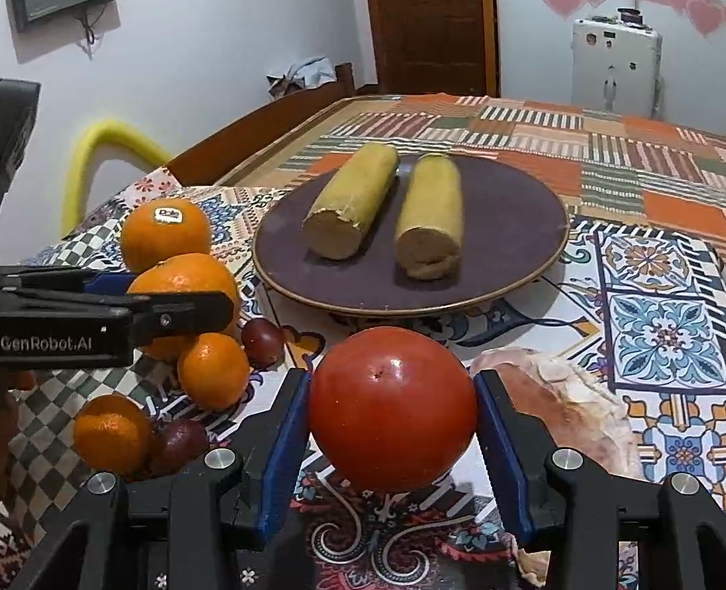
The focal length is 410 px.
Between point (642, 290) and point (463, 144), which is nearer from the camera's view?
point (642, 290)

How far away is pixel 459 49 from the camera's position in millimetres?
2284

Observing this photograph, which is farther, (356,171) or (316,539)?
(356,171)

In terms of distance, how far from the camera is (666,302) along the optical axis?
18.7 centimetres

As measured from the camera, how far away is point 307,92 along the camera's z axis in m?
1.142

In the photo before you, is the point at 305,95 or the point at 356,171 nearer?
the point at 356,171

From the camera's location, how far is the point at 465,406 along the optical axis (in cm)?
10.2

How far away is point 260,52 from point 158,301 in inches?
79.39

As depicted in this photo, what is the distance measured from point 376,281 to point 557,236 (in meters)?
0.104

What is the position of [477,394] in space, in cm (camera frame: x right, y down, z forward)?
(3.0, 2.7, 10.5)

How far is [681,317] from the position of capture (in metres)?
0.176

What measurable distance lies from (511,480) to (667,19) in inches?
85.85

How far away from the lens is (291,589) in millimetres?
113

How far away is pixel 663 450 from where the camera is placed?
12.7 centimetres

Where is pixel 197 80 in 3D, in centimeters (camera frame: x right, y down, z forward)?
(-70.0, -87.6, 144.0)

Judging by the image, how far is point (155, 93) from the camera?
1271mm

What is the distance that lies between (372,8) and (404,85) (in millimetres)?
620

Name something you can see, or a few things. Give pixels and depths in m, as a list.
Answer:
- dark plate (508, 266): 0.203 m
- patchwork cloth (634, 160): 0.739 m
- red tomato (392, 407): 0.096 m
